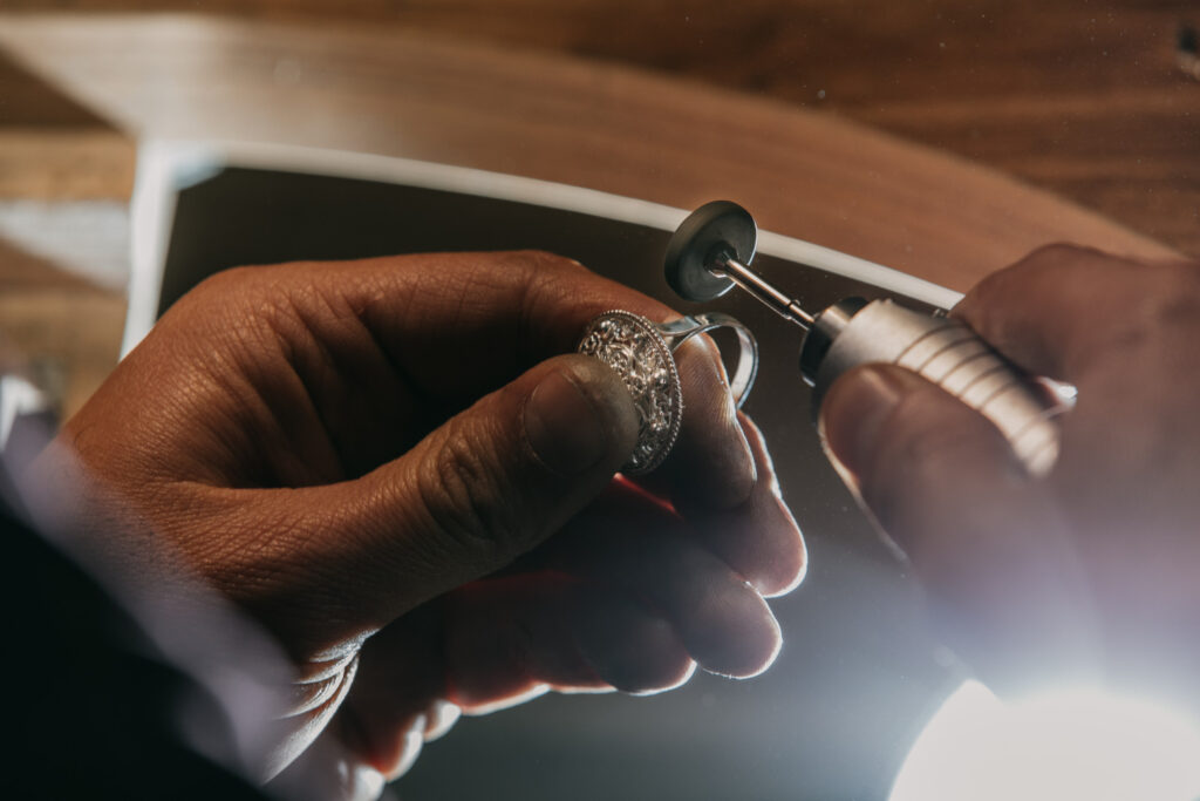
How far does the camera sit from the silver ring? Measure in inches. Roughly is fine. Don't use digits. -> Nine inches.
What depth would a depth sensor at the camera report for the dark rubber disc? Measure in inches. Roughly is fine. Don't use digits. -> Nine inches.
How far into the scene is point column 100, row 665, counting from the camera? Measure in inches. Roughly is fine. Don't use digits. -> Ten inches.
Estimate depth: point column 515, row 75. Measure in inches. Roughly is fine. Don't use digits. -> Twelve inches.
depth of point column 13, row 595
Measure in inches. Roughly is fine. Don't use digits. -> Ten inches.
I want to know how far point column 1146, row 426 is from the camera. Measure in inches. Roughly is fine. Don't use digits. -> Seven inches.
